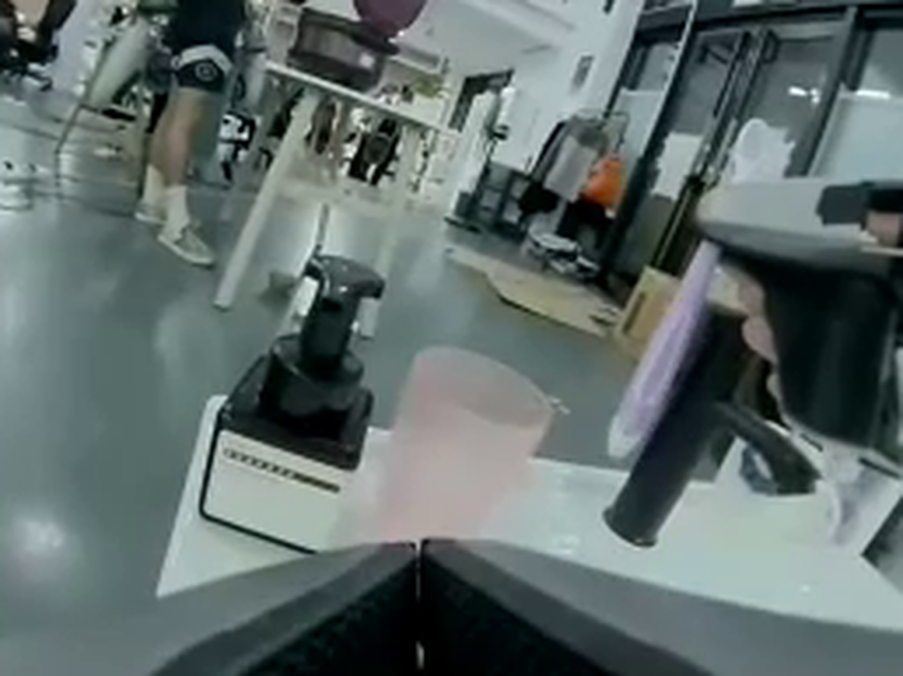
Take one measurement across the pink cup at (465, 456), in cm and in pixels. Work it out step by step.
True span ≈ 7.3 cm
Endpoints: (392, 434), (526, 475)
Span in pixels = sqrt((526 - 392)^2 + (475 - 434)^2) = 140 px
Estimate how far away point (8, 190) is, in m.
1.853
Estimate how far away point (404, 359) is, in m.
1.741
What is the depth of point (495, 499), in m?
0.265
